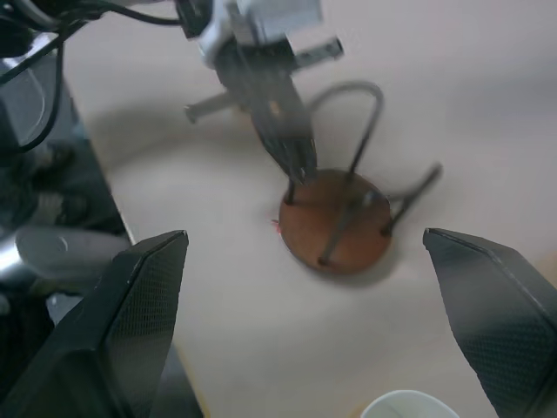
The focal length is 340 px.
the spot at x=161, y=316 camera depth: 8.0 centimeters
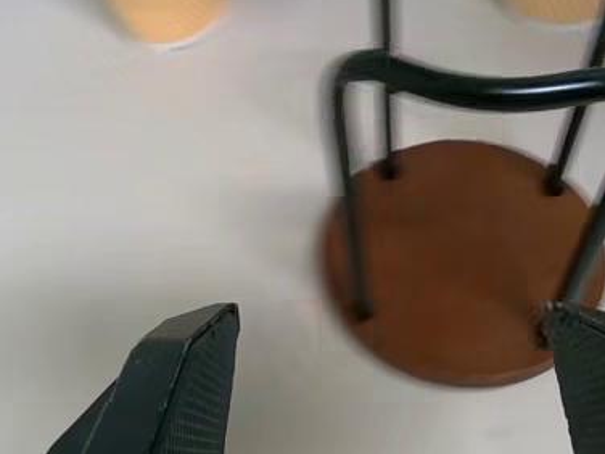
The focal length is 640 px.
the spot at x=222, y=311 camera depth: 9.7 centimeters
